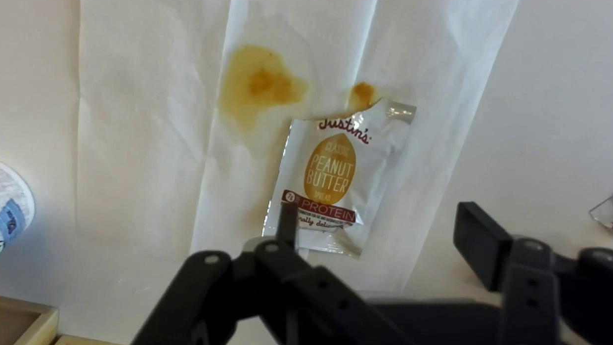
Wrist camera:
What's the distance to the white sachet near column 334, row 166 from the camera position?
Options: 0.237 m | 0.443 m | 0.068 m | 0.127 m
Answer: 0.237 m
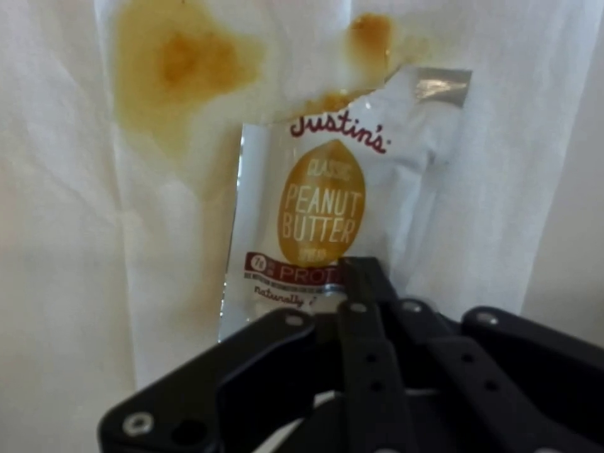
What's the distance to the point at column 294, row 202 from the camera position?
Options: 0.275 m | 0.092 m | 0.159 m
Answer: 0.159 m
